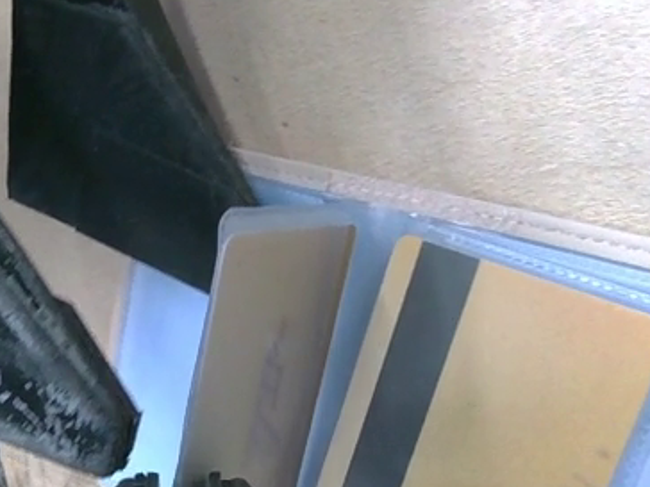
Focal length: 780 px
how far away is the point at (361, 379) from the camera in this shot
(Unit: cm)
It's about 16.9 centimetres away.
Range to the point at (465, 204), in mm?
176 millimetres, roughly.
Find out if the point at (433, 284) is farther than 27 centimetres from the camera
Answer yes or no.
no
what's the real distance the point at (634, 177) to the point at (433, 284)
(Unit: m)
Roughly 0.042 metres in a straight line.
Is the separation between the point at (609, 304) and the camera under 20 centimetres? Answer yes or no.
yes
